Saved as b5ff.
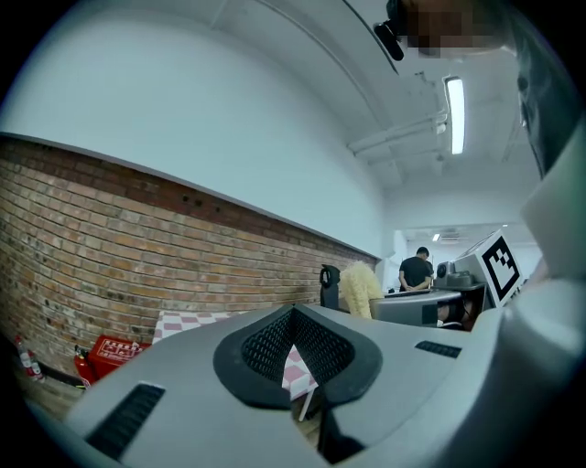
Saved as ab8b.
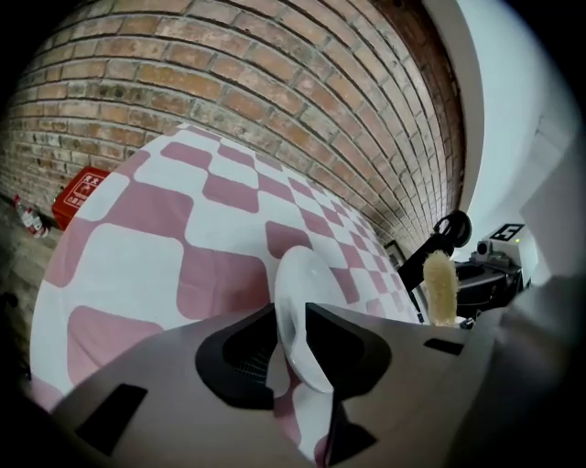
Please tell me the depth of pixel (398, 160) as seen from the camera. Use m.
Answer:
Around 0.4 m
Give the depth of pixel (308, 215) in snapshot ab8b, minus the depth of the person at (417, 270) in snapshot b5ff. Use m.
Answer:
-1.4 m
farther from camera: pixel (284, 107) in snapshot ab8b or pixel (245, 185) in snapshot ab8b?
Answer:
Pixel (284, 107) in snapshot ab8b
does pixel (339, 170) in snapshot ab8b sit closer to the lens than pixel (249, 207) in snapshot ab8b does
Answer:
No
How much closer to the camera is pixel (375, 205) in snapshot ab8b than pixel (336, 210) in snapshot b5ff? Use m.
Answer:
0.7 m
